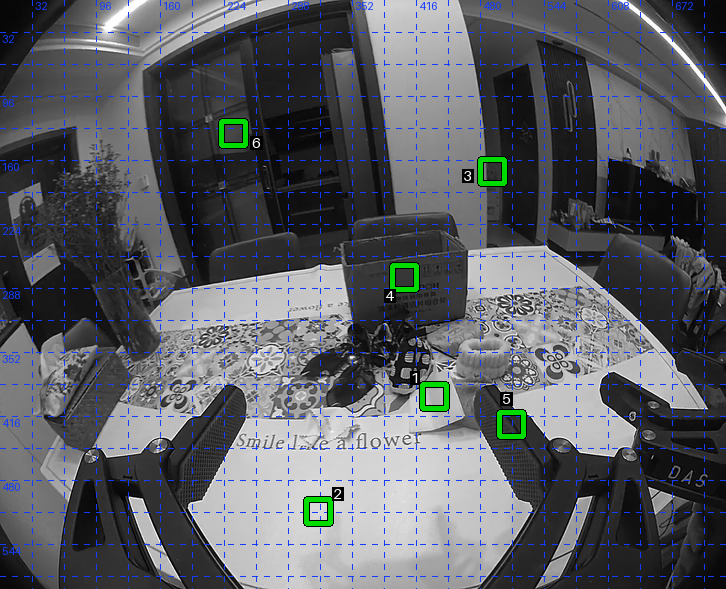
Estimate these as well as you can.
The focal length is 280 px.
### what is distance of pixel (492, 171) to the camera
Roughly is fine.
325 cm

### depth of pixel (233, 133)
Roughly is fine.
140 cm

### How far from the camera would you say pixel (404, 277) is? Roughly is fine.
49 cm

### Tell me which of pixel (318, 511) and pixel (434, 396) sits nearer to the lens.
Pixel (318, 511)

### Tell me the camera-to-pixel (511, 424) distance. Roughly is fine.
8 cm

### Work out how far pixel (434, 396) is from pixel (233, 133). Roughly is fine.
186 cm

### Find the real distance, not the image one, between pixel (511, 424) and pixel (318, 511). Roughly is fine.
30 cm

